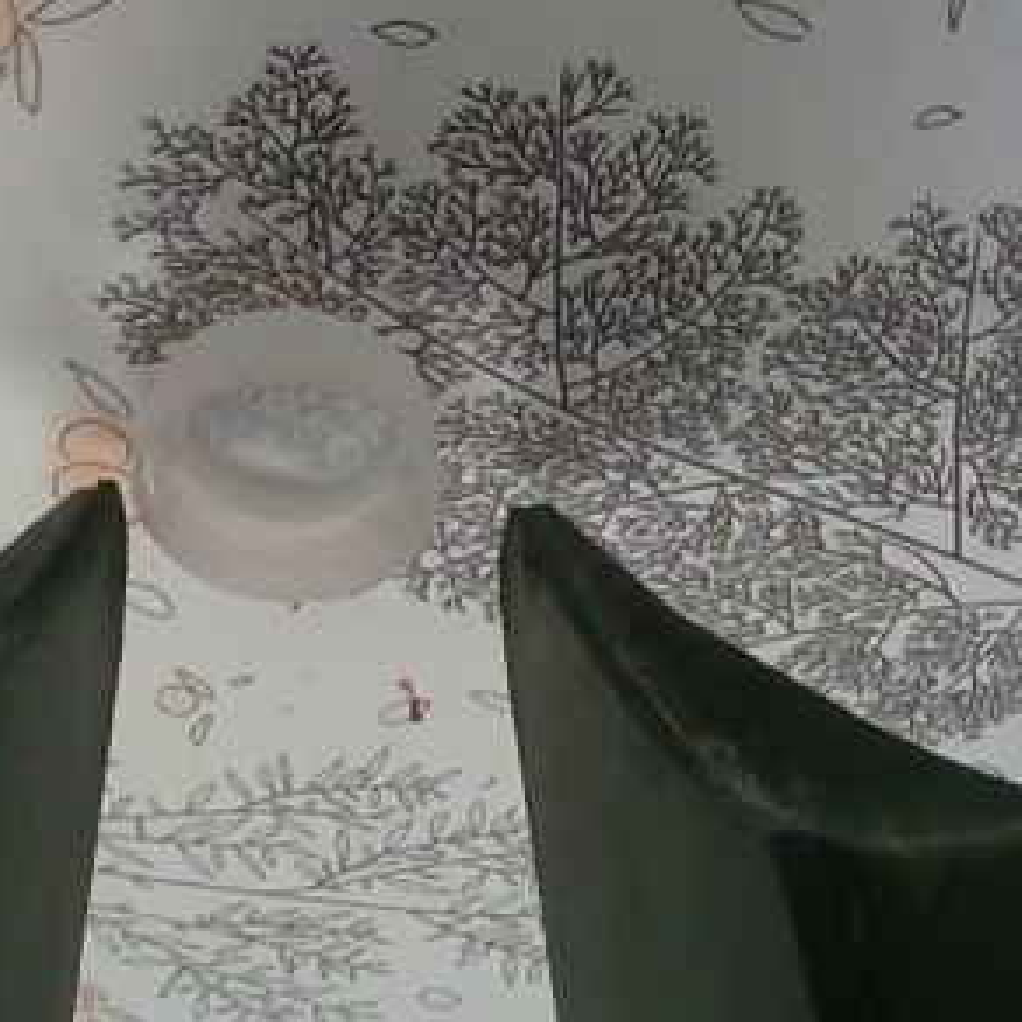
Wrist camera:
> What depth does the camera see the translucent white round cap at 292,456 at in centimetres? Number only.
15.6
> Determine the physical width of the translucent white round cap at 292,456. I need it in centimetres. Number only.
3.4
